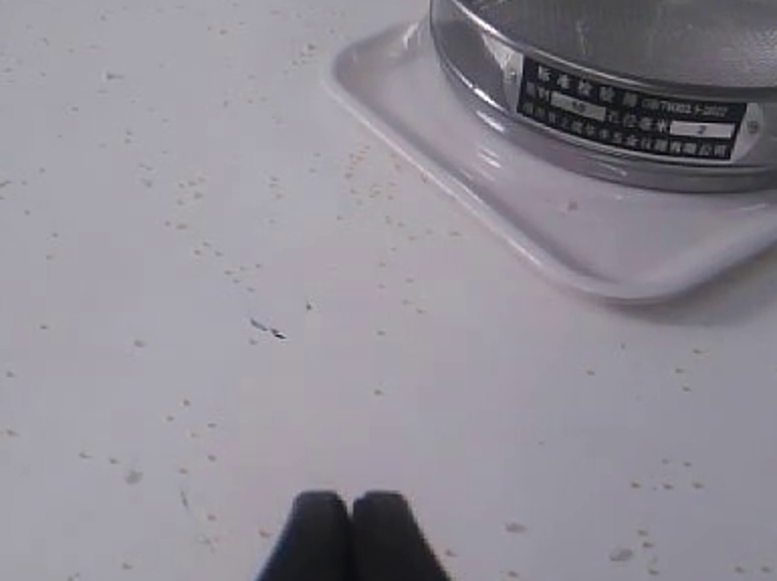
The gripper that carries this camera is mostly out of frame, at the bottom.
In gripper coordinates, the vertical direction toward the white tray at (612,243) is down.
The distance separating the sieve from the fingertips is 0.369 m.
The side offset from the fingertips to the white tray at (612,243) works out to 0.094 m to the right.
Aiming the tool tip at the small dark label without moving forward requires 0.087 m to the right and 0.013 m up.
